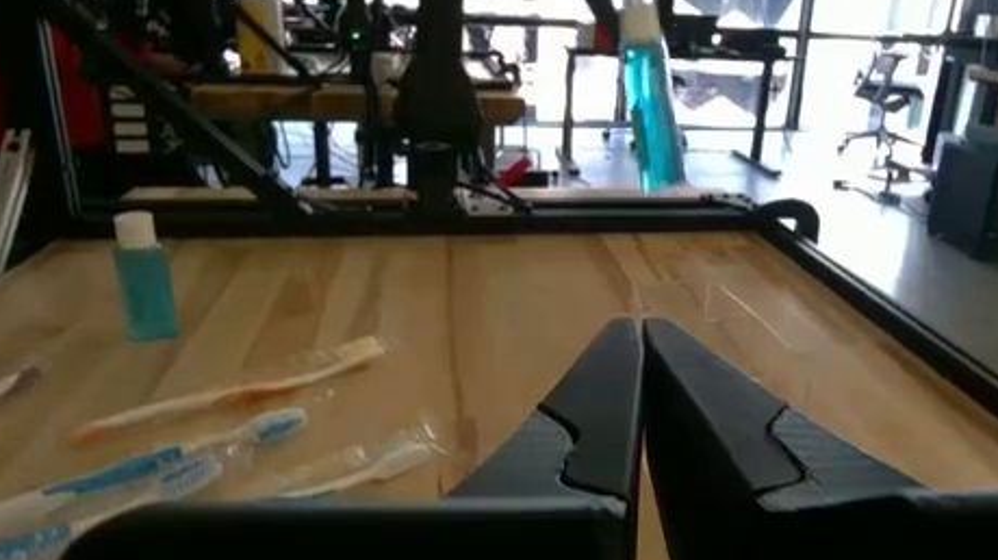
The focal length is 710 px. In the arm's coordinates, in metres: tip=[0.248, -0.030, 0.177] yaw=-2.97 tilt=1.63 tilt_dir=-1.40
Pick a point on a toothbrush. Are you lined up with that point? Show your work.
Toothbrush: pixel (18, 511)
Spot straight below the gripper: below the picture
Offset right in the picture ≈ -0.269 m
Offset up in the picture ≈ 0.170 m
Picture right, in the arm's axes = (cos(yaw), sin(yaw)) = (cos(-2.97), sin(-2.97)) = (-0.985, -0.171)
Picture up, in the arm's axes = (-sin(yaw), cos(yaw)) = (0.171, -0.985)
Move = offset right · picture right + offset up · picture up = -0.269 · (-0.985, -0.171) + 0.170 · (0.171, -0.985) = (0.294, -0.121) m
Target = tip + move = (0.248, -0.030) + (0.294, -0.121) = (0.542, -0.151) m
Length of the move = √(0.294² + (-0.121)²) = 0.318 m
Lined up (within 0.02 m)? 0.318 ≥ 0.02, so no
